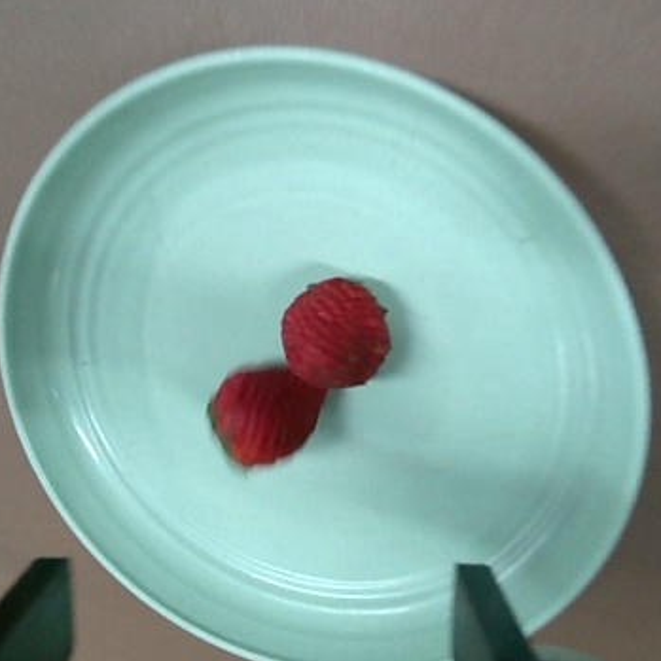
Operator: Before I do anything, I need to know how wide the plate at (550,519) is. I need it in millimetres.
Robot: 196 mm
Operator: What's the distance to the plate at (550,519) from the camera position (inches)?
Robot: 8.4 in
